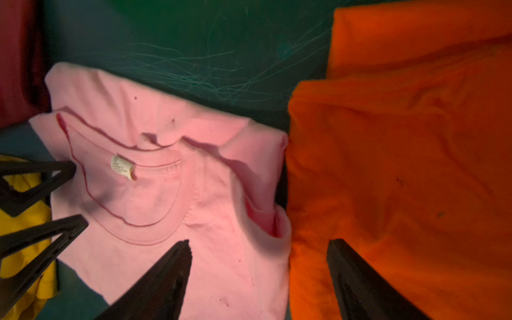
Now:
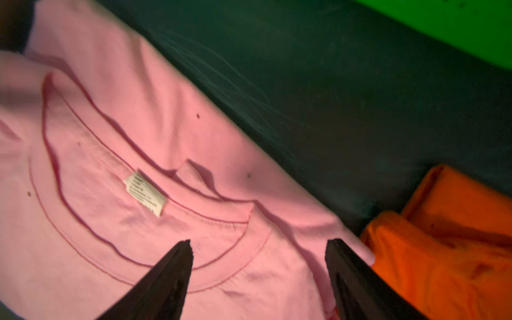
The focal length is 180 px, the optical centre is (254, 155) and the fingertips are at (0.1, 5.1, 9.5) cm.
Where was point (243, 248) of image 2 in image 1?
[186, 180]
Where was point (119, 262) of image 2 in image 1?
[127, 229]
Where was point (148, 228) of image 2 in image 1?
[131, 193]
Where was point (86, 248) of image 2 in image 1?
[109, 225]
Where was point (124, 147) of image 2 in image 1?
[106, 142]
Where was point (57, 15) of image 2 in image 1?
[54, 80]
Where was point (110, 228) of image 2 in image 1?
[117, 205]
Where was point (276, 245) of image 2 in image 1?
[203, 163]
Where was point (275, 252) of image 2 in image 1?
[206, 170]
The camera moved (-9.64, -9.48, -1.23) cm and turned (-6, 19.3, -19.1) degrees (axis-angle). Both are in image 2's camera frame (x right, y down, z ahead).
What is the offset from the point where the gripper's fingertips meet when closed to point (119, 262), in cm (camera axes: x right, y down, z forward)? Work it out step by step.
Same point in image 1: (127, 229)
Lens distortion: small
Corrected for the turn = (127, 229) rotated by (6, -19.3, 19.1) degrees = (-15, 159)
Shift in x = -15 − 119 = -134 px
Pixels from centre = -15 − 254 = -269 px
Depth = (focal length × move right − pixels from centre × move ahead) / shift = (180 × (-9.64) − (-269) × (-1.23)) / (-134) = (-1735.2 − 330.87) / (-134) = -2066.07 / (-134) = 15.4 cm
Right of the camera ≈ -11.6 cm
Down from the camera ≈ 8.6 cm
From the fingertips = (right, down, depth) − fingertips = (-11.6, 8.6, 15.4) − (0.1, 5.1, 9.5) = (-11.7, 3.5, 5.9) cm
If I closed now, would that point be between the fingertips? no
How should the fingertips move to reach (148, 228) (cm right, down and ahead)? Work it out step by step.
Same point in image 1: (131, 193)
Lens distortion: small
Corrected for the turn = (131, 193) rotated by (6, -19.3, 19.1) degrees = (6, 114)
Shift in x = 6 − 148 = -142 px
Pixels from centre = 6 − 254 = -248 px
Depth = (focal length × move right − pixels from centre × move ahead) / shift = (180 × (-9.64) − (-248) × (-1.23)) / (-142) = (-1735.2 − 305.04) / (-142) = -2040.24 / (-142) = 14.4 cm
Right of the camera ≈ -8.5 cm
Down from the camera ≈ 5.4 cm
From the fingertips = (right, down, depth) − fingertips = (-8.5, 5.4, 14.4) − (0.1, 5.1, 9.5) = (-8.6, 0.3, 4.9) cm
If I closed now, would that point be between the fingertips? no
